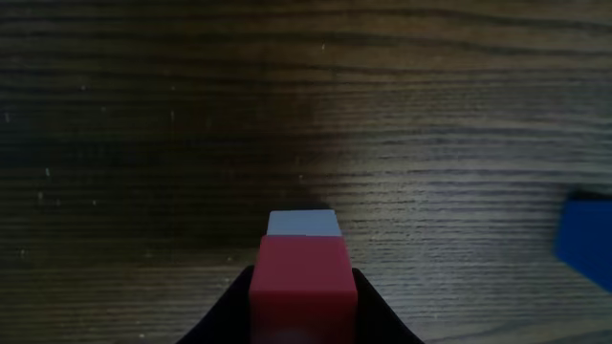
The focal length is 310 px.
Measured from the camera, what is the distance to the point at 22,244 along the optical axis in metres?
0.125

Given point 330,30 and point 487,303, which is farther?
point 487,303

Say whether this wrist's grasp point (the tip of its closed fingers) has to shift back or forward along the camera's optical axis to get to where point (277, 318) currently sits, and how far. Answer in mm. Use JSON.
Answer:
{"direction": "back", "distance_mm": 20}

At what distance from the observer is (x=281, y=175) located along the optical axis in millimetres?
121

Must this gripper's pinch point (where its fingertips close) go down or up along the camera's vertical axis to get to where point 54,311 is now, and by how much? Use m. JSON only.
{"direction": "down", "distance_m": 0.025}

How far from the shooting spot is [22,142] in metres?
0.115

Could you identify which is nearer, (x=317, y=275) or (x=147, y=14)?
(x=317, y=275)

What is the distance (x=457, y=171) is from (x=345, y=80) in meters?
0.057

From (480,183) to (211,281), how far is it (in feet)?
0.387

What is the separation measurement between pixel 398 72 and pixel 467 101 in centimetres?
2.9

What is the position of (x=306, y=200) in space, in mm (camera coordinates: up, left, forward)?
(-11, -3, 124)

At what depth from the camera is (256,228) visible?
126mm

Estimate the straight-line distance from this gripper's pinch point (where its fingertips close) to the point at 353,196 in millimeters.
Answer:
43

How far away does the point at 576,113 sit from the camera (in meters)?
0.118

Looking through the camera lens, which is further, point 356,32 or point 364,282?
point 356,32

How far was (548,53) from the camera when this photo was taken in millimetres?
112

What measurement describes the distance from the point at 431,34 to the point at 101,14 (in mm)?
114

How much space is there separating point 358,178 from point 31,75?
0.124 meters

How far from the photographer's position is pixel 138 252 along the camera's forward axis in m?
0.127

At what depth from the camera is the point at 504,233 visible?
0.427 ft

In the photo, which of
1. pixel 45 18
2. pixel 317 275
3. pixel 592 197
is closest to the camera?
pixel 317 275

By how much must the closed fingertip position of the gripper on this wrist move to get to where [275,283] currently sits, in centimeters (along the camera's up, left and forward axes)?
(0.8, 0.6, -1.9)

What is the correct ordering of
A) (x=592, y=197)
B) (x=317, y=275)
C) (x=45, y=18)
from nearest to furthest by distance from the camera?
(x=317, y=275), (x=45, y=18), (x=592, y=197)

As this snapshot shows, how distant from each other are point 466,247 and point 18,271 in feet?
0.617

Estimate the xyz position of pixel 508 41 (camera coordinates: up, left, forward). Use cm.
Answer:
(4.7, -7.5, 11.0)

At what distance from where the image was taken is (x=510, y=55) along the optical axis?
0.112 meters

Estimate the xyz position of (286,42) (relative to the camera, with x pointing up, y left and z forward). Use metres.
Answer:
(0.046, 0.004, 0.108)
